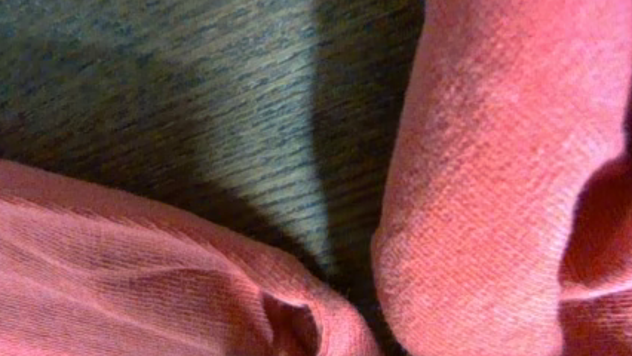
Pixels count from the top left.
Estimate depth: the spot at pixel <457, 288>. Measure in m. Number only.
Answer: 0.072
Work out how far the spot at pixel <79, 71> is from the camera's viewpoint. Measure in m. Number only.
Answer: 0.073
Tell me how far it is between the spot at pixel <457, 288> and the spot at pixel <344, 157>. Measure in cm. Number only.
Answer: 2.7
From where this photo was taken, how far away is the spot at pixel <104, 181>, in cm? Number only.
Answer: 8.0
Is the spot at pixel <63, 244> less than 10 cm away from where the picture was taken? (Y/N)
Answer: Y.
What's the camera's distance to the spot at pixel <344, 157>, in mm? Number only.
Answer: 82
